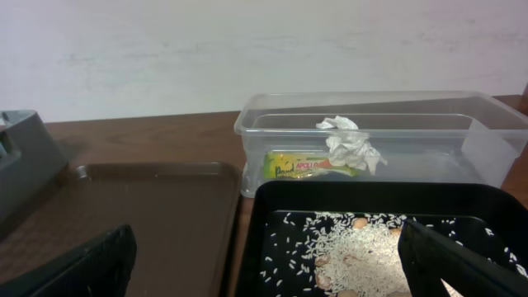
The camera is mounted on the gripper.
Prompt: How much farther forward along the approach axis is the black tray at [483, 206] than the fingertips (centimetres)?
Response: 17.2 centimetres

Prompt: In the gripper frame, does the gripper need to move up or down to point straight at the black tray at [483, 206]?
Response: down

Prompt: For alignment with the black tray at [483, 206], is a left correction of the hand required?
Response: no

